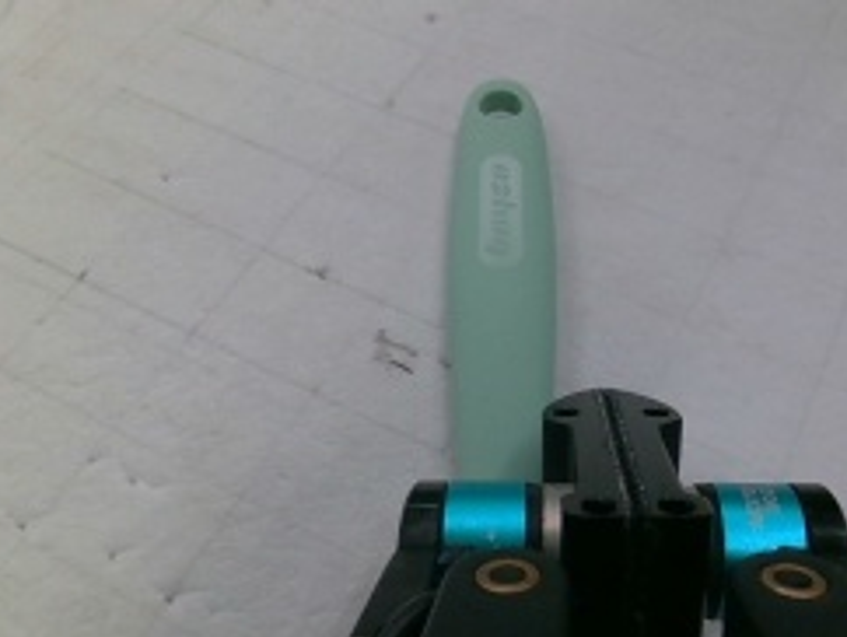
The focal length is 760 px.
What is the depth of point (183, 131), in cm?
14.6
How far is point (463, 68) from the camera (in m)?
0.156
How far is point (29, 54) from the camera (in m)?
0.154
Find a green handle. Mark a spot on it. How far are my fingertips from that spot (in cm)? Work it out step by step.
Where the fingertips would meet: pixel (597, 470), depth ≈ 11.4 cm
Green handle: pixel (502, 278), depth ≈ 12.5 cm
Forward = object depth - fingertip depth = 12.5 - 11.4 = 1.1 cm
Right of the fingertips ≈ -1.5 cm
Down from the fingertips ≈ -3.1 cm
Distance = sqrt(forward^2 + right^2 + down^2) = sqrt(1.1^2 + (-1.5)^2 + (-3.1)^2) = 3.6 cm
